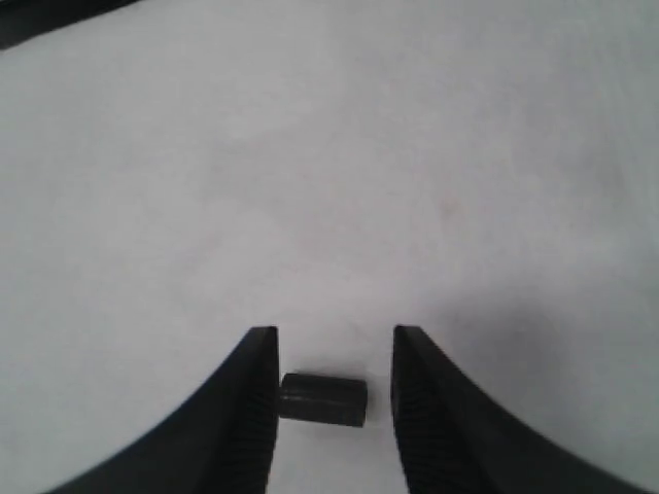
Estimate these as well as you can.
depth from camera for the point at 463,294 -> 208 millimeters
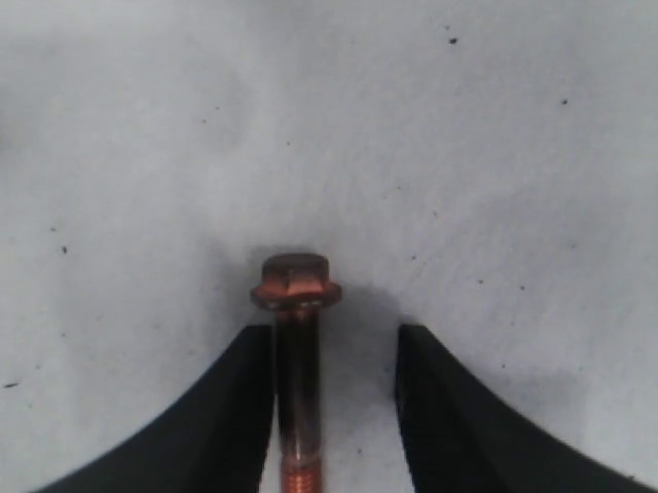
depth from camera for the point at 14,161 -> 122 millimeters
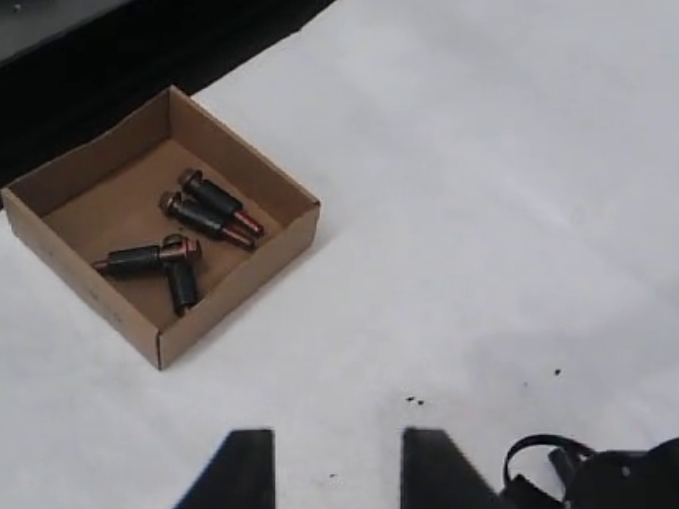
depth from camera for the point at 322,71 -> 701 millimeters
